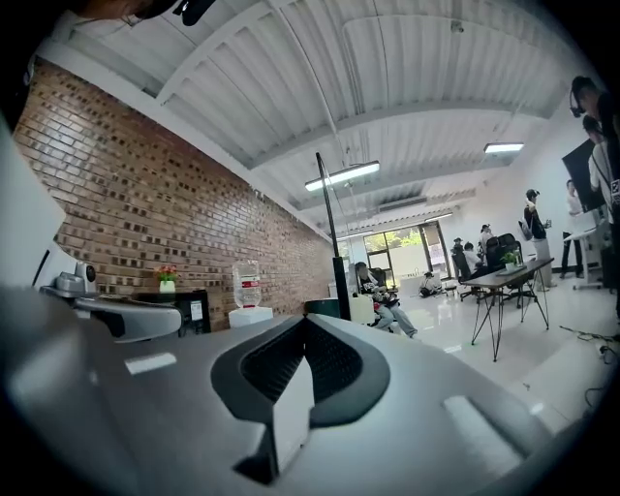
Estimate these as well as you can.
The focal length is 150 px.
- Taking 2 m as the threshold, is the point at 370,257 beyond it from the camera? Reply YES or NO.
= YES
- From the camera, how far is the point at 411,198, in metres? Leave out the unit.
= 3.06
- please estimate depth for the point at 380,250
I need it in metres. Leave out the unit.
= 4.29
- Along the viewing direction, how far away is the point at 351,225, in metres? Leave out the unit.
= 4.25
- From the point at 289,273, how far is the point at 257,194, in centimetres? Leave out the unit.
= 122
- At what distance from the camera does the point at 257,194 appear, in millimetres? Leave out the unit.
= 1790
